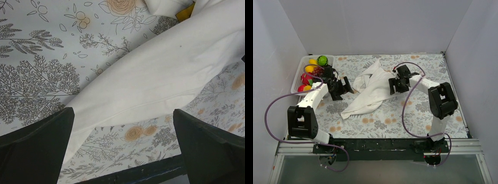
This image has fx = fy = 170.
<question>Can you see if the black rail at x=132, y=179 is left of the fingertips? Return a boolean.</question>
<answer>false</answer>
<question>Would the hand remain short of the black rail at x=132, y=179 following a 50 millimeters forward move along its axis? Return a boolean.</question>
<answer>false</answer>
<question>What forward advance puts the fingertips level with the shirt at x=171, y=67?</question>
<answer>approximately 99 millimeters</answer>
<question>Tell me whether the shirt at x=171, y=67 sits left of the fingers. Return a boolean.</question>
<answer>false</answer>
